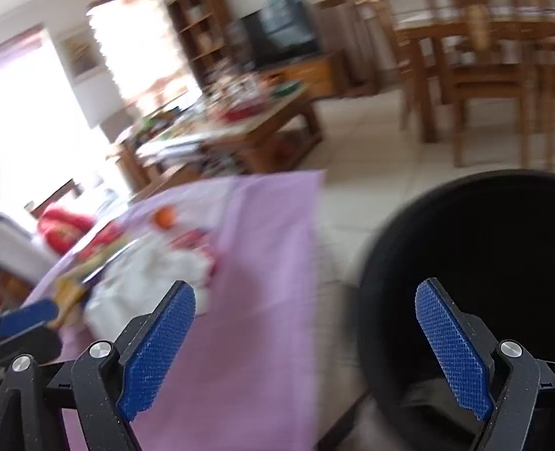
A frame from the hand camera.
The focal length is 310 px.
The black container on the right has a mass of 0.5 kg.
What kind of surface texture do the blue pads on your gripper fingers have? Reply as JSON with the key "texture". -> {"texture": "bumpy"}
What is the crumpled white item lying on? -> The crumpled white item is lying on a surface covered with a purple cloth.
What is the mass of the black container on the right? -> The black container on the right has a mass of 0.5 kg.
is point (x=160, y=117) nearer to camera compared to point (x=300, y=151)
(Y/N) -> N
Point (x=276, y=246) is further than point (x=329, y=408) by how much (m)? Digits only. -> 0.13
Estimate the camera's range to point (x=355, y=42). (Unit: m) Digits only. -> 2.62
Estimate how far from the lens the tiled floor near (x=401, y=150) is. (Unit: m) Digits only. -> 1.77
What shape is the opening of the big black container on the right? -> Round
